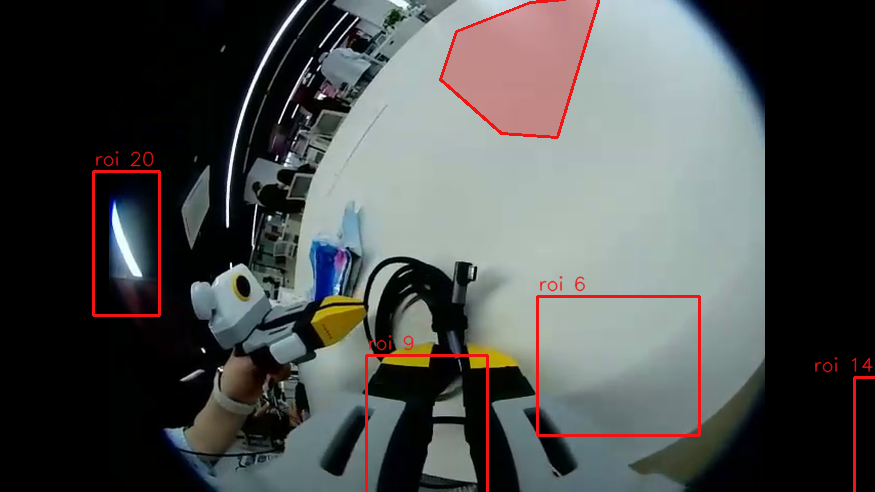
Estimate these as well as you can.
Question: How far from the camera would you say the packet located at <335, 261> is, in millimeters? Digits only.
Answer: 273

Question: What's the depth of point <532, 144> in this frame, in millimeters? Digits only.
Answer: 122

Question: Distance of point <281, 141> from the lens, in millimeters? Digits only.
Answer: 2397

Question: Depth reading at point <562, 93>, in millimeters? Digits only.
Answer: 108

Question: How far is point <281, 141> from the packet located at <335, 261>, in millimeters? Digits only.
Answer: 3743

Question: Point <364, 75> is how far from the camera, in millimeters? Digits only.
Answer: 1835

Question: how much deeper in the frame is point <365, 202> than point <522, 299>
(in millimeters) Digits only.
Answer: 181

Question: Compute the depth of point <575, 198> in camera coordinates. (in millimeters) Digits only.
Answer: 98

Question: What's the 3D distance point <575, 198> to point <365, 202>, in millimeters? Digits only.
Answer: 270

